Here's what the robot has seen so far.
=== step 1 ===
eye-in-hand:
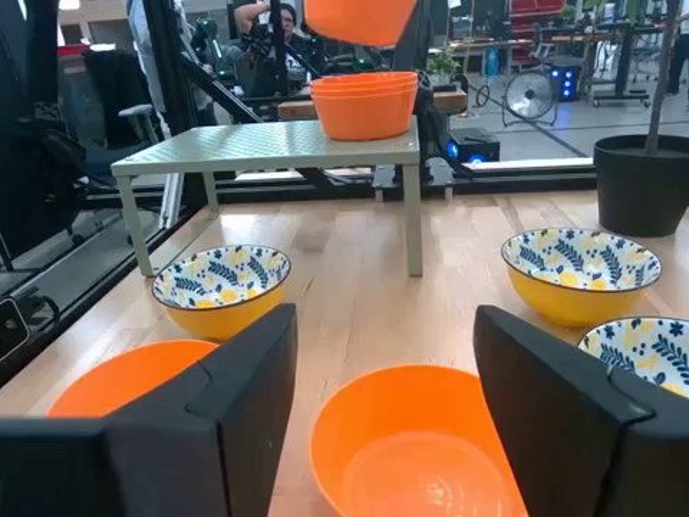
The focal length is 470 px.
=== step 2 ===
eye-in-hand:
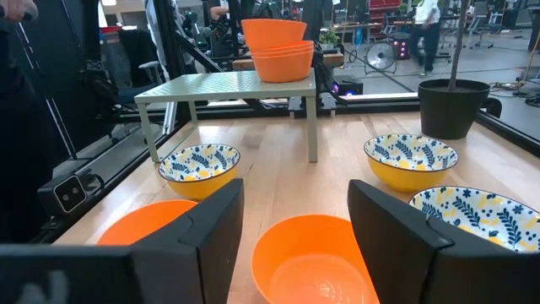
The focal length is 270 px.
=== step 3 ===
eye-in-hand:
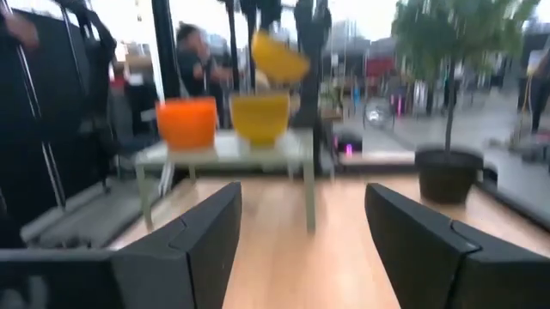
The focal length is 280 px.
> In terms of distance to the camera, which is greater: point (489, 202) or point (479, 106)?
Point (479, 106).
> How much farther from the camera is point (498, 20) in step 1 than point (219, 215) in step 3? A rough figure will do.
348 cm.
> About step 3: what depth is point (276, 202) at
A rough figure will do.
67 cm.
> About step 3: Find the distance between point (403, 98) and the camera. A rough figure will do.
391 cm.
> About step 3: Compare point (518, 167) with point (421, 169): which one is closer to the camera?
Point (421, 169).
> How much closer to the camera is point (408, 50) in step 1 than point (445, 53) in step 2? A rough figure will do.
300 cm.
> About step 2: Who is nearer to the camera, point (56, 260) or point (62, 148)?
Point (56, 260).
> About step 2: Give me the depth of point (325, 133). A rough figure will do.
62 cm.
